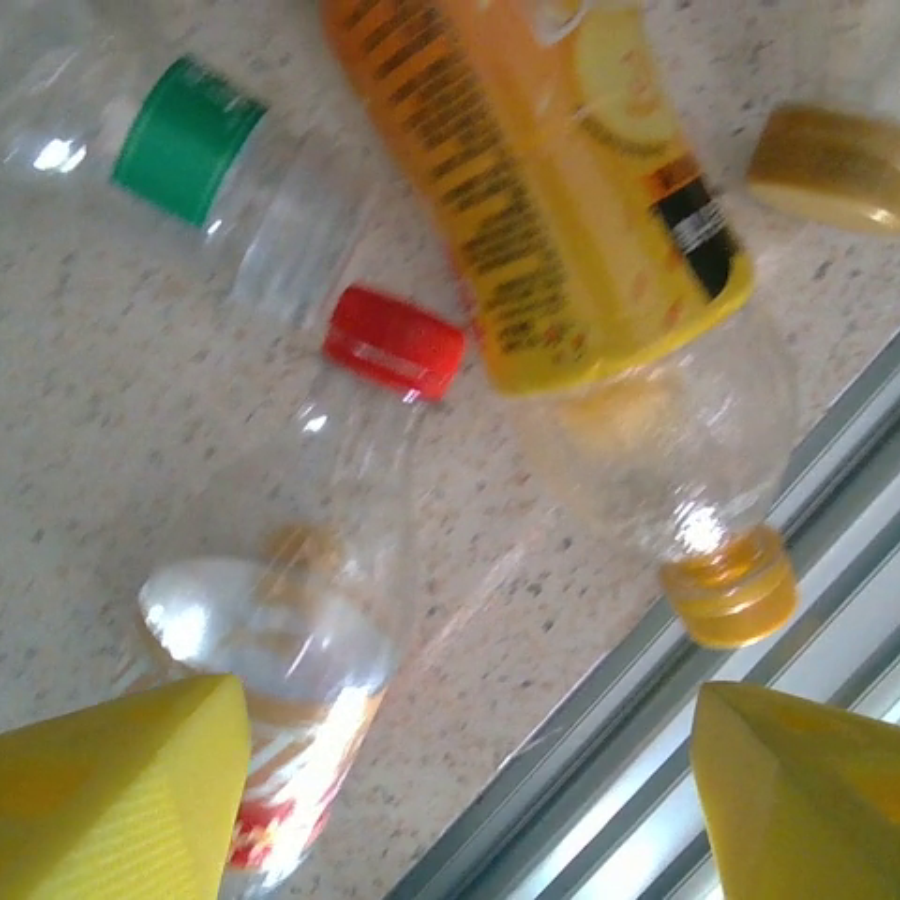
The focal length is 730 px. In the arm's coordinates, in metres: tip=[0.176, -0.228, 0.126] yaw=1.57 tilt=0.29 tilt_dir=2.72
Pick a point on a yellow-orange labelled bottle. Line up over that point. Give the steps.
Yellow-orange labelled bottle: at (561, 188)
Going straight down, the gripper lands at: (420, 487)
Error right in the image: about 0.024 m
Error up in the image: about 0.072 m
Image right, in the arm's axes = (cos(yaw), sin(yaw)) = (cos(1.57), sin(1.57)) = (0.001, 1.000)
Image up, in the arm's axes = (-sin(yaw), cos(yaw)) = (-1.000, 0.001)
Move = error right * image right + error up * image up = 0.024 * (0.001, 1.000) + 0.072 * (-1.000, 0.001) = (-0.072, 0.024) m
New position = tip + move = (0.176, -0.228) + (-0.072, 0.024) = (0.104, -0.204) m
Distance to move = sqrt((-0.072)^2 + 0.024^2) = 0.076 m
Lined up before the move (within 0.02 m)? 0.076 >= 0.02, so no
